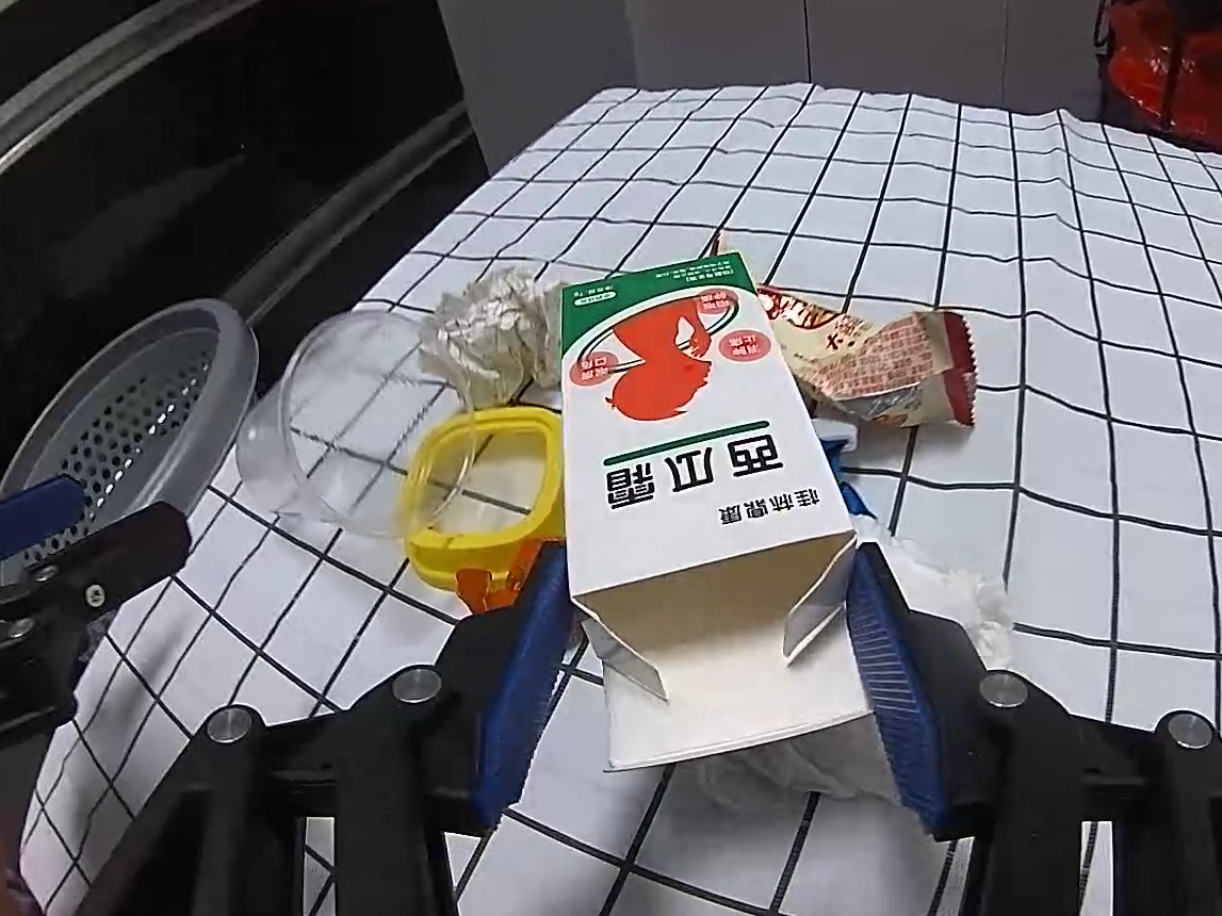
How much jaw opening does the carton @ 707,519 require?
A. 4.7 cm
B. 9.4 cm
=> A. 4.7 cm
